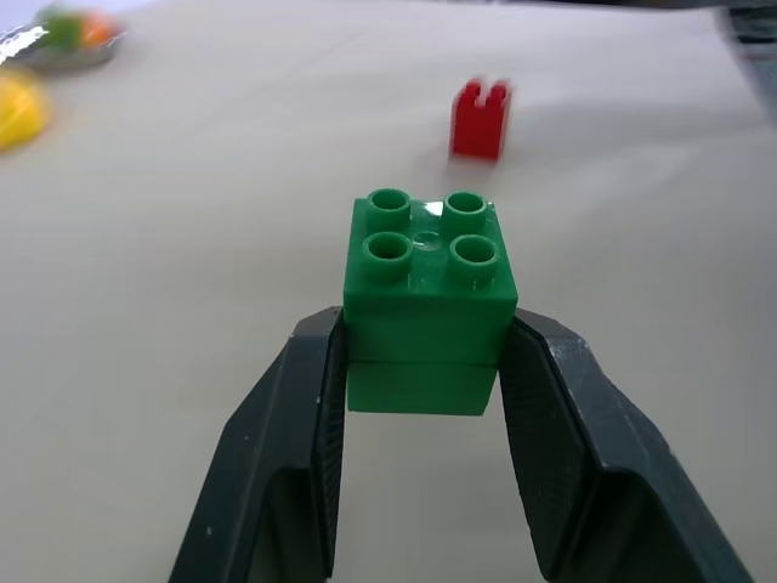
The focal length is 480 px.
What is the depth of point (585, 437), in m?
0.06
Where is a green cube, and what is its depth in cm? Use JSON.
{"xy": [424, 284], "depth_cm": 8.7}
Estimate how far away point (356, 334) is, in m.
0.09
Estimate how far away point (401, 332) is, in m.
0.09
